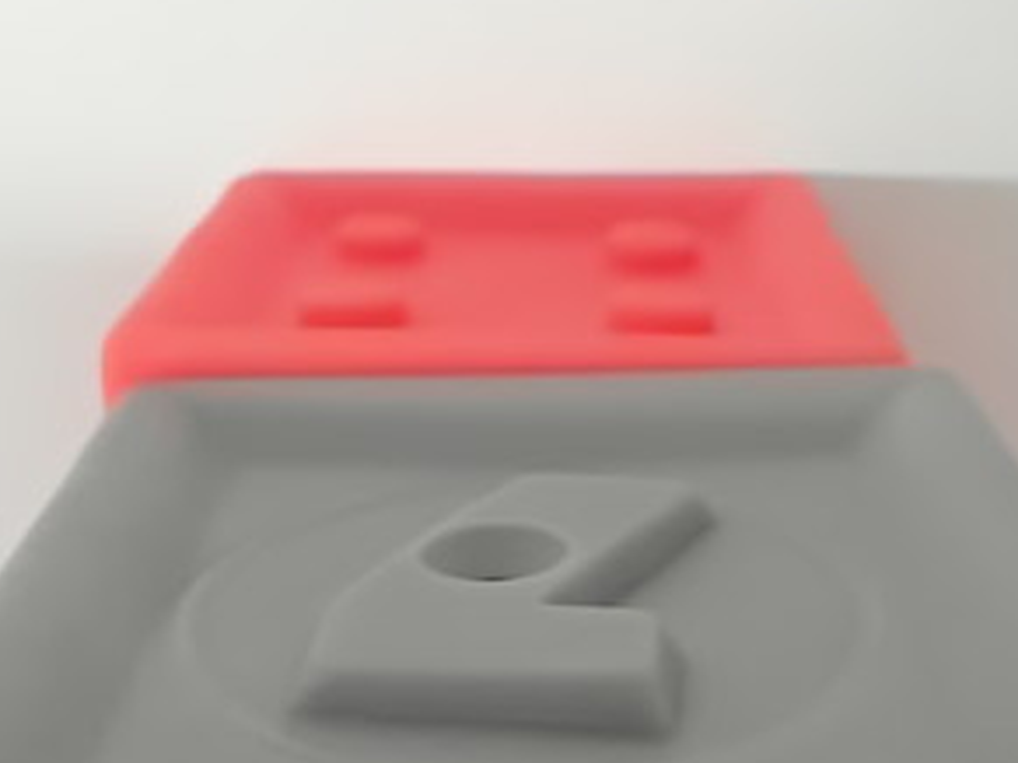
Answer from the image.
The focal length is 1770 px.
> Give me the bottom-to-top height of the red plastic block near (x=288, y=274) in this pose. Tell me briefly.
I'd say 0.050 meters.
